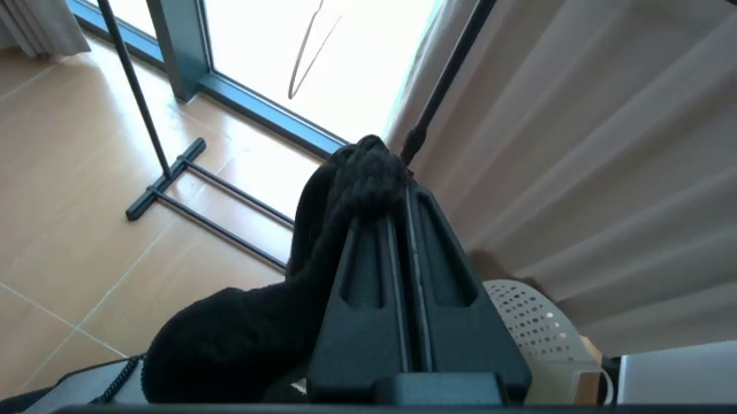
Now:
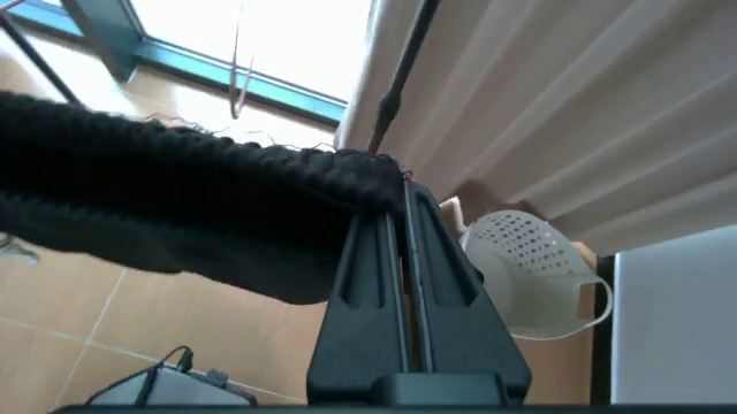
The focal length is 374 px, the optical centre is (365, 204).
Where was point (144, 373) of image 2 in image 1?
[124, 361]
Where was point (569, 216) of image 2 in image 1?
[575, 302]
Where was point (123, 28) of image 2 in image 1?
[197, 60]
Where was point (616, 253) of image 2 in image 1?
[622, 355]
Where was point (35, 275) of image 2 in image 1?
[51, 253]
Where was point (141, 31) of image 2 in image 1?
[210, 65]
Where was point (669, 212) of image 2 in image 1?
[677, 312]
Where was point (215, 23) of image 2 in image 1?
[277, 70]
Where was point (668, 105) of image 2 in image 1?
[674, 192]
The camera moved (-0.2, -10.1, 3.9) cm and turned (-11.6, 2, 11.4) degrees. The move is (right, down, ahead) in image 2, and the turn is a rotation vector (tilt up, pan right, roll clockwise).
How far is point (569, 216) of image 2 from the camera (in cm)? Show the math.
In image 1: (575, 302)
Lens distortion: small
Without the rotation = (575, 302) rotated by (11.6, -2, -11.4) degrees = (561, 184)
Parallax in y = 184 - 216 = -32 px
Pixels from centre = 184 - 204 = -20 px
Depth = (focal length * move down - pixels from centre * move ahead) / parallax = (374 * (-10.1) - (-20) * 3.9) / (-32) = (-3777.4 - (-78)) / (-32) = -3699.4 / (-32) = 115.6 cm
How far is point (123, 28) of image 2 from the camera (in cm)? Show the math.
In image 1: (197, 60)
Lens distortion: small
Without the rotation = (197, 60) rotated by (11.6, -2, -11.4) degrees = (127, 5)
Parallax in y = 5 - 28 = -23 px
Pixels from centre = 5 - 204 = -199 px
Depth = (focal length * move down - pixels from centre * move ahead) / parallax = (374 * (-10.1) - (-199) * 3.9) / (-23) = (-3777.4 - (-776.1)) / (-23) = -3001.3 / (-23) = 130.5 cm
